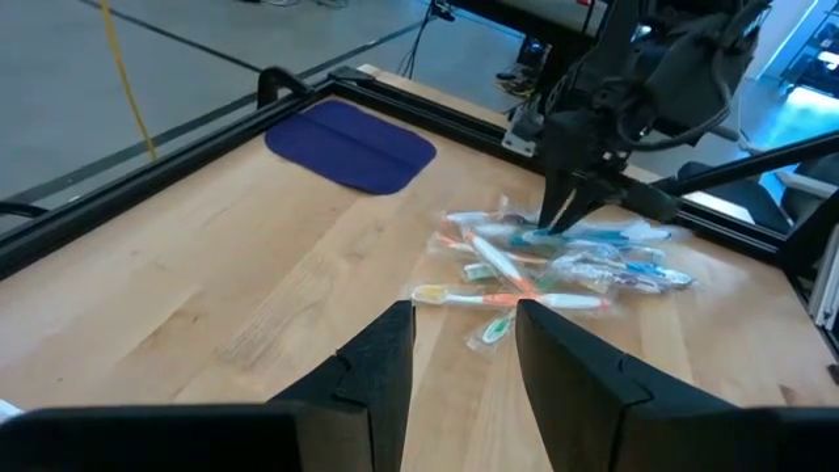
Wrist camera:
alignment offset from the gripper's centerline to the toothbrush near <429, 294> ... left: 0.5 cm; down: 12.4 cm
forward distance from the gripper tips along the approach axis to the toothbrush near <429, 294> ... 25.2 cm
